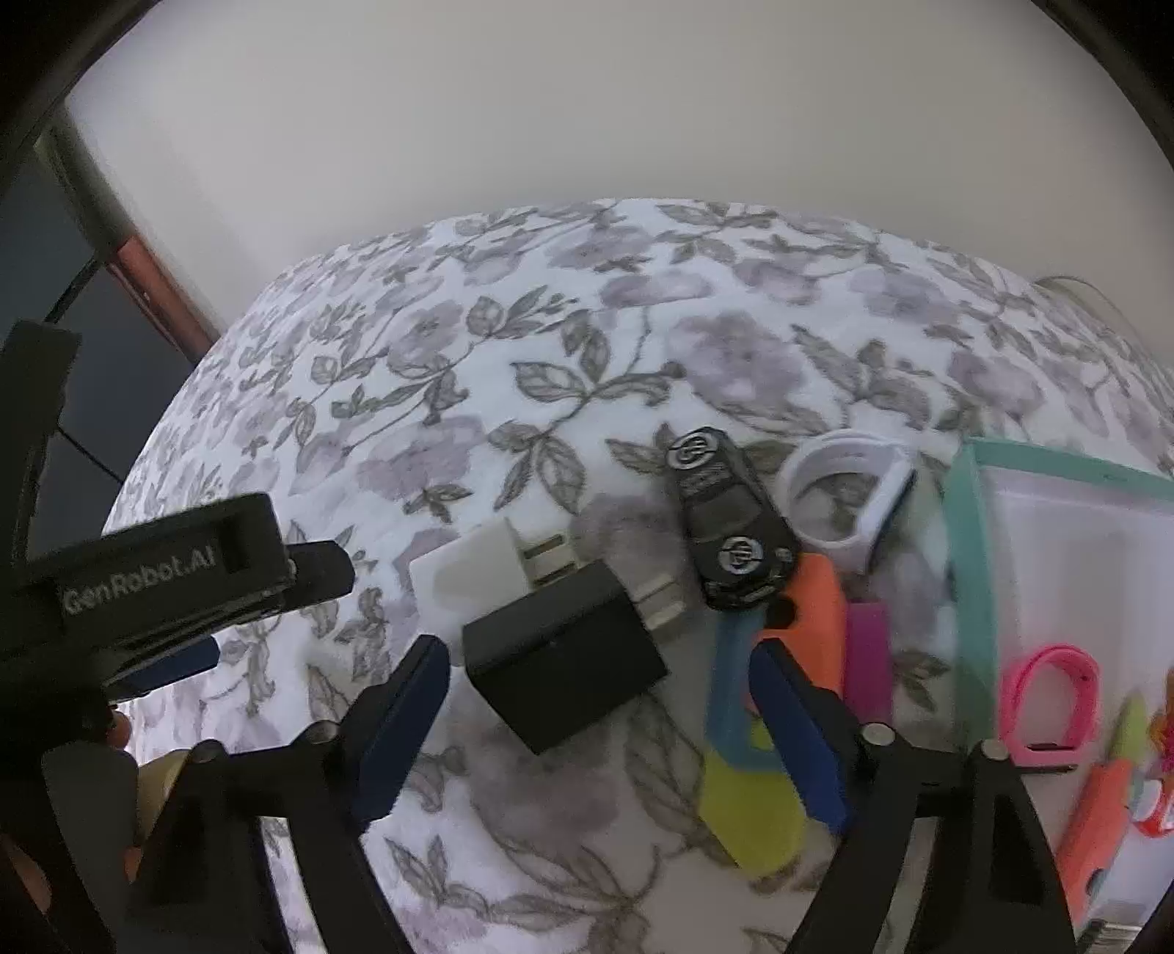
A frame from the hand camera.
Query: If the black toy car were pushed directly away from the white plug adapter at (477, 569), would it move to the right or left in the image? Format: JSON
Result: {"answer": "right"}
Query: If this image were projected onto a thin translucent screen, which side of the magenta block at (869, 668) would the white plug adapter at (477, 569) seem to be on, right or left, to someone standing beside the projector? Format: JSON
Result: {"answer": "left"}
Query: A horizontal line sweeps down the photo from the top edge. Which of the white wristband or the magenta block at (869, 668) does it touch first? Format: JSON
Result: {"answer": "the white wristband"}
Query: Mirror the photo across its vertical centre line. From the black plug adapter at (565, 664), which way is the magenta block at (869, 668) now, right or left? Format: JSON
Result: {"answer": "left"}
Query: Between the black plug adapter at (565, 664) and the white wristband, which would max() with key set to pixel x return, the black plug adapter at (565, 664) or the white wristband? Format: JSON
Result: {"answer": "the white wristband"}
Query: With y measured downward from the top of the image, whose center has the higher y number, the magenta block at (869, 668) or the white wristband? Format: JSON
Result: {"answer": "the magenta block"}
